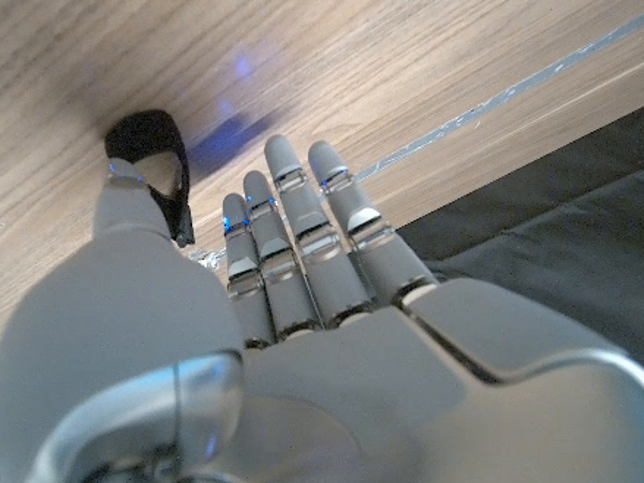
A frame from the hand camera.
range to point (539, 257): 0.52 metres.
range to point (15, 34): 0.09 metres.
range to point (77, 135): 0.13 metres.
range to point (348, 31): 0.16 metres.
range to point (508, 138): 0.41 metres.
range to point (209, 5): 0.12 metres.
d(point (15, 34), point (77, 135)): 0.05 metres.
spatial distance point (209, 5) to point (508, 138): 0.38 metres.
